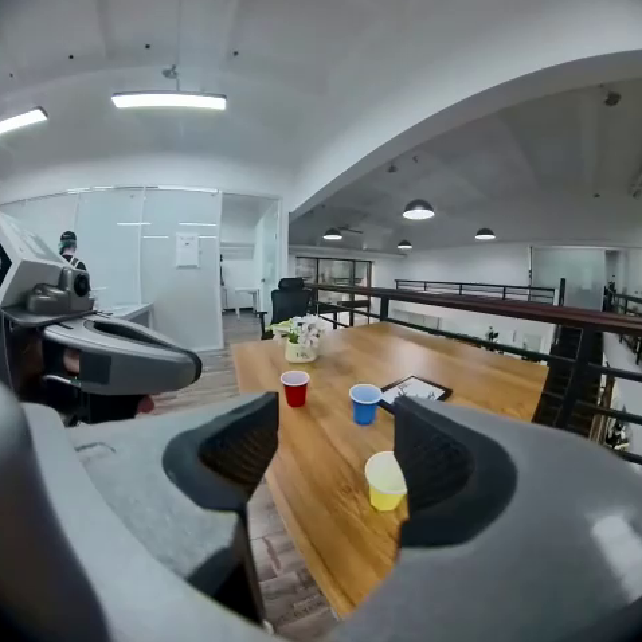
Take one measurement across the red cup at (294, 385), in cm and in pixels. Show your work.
Physical span ≈ 9.4 cm
Endpoints: (294, 371), (294, 406)
Apparent span = 406 − 371 = 35 px
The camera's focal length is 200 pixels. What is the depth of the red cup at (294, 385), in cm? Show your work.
Depth = focal length × physical span ÷ apparent span = 200 × 9.4 ÷ 35 = 53.7 cm
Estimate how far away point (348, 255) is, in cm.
662.1
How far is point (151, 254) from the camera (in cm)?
227.5
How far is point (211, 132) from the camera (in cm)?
223.2
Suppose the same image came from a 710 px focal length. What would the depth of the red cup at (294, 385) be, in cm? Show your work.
Depth = focal length × physical span ÷ apparent span = 710 × 9.4 ÷ 35 = 190.7 cm
